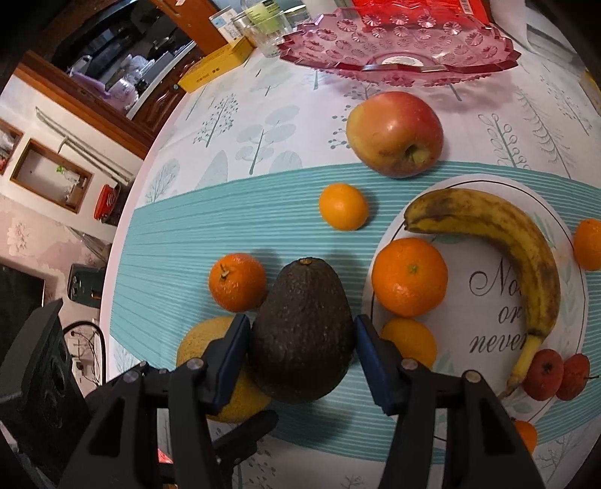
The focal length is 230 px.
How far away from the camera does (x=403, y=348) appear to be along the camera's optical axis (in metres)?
0.107

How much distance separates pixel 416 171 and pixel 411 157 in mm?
16

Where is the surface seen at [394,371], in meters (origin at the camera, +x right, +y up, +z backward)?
(0.035, -0.043, -0.074)

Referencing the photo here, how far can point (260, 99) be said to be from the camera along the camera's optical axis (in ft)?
0.875

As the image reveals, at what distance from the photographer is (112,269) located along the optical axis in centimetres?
32.6

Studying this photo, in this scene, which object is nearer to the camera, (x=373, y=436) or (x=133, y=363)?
(x=373, y=436)

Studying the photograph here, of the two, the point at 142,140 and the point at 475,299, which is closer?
the point at 475,299

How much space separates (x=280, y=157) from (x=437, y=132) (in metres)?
0.151

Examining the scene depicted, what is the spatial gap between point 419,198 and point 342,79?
0.672 feet

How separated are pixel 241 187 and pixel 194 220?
0.071 m

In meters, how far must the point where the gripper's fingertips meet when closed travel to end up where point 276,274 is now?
0.060

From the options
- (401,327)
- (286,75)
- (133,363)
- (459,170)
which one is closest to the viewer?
(401,327)

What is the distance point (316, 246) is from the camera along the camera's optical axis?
173 mm

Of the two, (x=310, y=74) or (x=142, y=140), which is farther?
(x=142, y=140)

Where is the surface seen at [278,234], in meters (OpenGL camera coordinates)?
(-0.019, 0.020, -0.189)

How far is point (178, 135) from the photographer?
13.66 inches

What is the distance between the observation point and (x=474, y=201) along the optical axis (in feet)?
0.351

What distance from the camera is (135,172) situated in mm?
1092

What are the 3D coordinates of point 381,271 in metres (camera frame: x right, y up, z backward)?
(0.044, -0.007, -0.121)

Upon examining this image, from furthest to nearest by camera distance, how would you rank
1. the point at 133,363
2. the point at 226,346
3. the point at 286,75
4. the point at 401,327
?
the point at 286,75 → the point at 133,363 → the point at 401,327 → the point at 226,346

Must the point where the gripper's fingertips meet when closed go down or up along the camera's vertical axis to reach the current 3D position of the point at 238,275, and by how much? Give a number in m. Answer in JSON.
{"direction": "up", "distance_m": 0.025}

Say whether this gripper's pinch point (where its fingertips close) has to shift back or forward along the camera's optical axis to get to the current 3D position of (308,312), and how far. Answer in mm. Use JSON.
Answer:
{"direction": "back", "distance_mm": 24}

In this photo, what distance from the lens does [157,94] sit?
3.047 ft

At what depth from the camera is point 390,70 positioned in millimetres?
109

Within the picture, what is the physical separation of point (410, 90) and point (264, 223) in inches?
8.41

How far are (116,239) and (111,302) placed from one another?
0.132 metres

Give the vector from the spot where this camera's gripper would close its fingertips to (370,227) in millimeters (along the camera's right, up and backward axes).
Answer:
(49, 59, -31)
